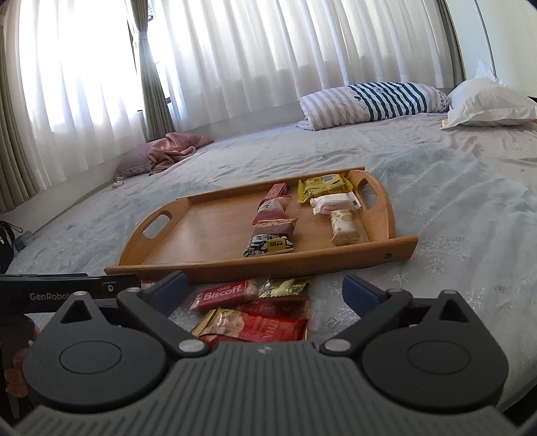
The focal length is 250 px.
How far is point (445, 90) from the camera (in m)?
1.312
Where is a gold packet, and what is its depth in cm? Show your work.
Pixel: (284, 287)
Edges: (260, 289), (307, 287)
Apparent size = √((307 − 260)² + (289 − 287)²) = 47 px
Real size ≈ 3.9 cm
Distance from the camera = focal length × real size ÷ apparent size = 250 × 3.9 ÷ 47 = 20.7 cm
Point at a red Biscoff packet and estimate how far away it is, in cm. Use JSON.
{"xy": [223, 295], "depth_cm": 21.5}
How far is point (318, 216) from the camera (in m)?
0.328
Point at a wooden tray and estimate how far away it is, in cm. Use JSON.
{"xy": [208, 231], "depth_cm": 36.3}
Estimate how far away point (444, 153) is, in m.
0.447
